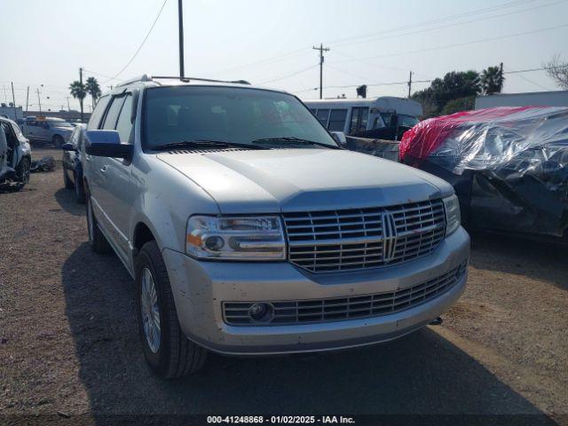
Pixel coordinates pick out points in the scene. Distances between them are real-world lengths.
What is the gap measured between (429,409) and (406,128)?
11778mm

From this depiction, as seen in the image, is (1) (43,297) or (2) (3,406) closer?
(2) (3,406)

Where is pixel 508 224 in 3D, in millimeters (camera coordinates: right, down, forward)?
(2682, 143, 5809)

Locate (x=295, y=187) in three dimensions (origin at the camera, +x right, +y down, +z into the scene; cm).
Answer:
(6, -13, 258)

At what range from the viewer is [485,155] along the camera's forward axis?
20.3 ft

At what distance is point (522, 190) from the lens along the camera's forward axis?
222 inches

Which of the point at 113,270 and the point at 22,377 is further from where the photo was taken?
the point at 113,270

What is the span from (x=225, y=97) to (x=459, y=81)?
180ft

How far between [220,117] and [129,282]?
2.02 meters

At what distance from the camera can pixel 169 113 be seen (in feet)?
12.5

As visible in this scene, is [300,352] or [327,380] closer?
[300,352]

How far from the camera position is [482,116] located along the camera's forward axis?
23.2ft

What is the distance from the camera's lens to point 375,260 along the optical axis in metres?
2.60

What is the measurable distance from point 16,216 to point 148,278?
21.3 feet

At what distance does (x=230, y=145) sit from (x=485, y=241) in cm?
449

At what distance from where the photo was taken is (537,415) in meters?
2.77

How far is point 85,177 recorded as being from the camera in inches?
230

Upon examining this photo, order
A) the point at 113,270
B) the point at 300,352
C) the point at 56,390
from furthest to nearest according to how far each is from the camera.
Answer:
the point at 113,270 → the point at 56,390 → the point at 300,352

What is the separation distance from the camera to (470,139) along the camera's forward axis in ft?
21.5

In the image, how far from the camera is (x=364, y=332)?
8.29 ft

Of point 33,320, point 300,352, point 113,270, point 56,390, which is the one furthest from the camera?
point 113,270

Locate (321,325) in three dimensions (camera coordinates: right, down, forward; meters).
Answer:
(0.19, 0.57, 2.46)

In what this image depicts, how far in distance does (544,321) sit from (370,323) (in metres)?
2.35
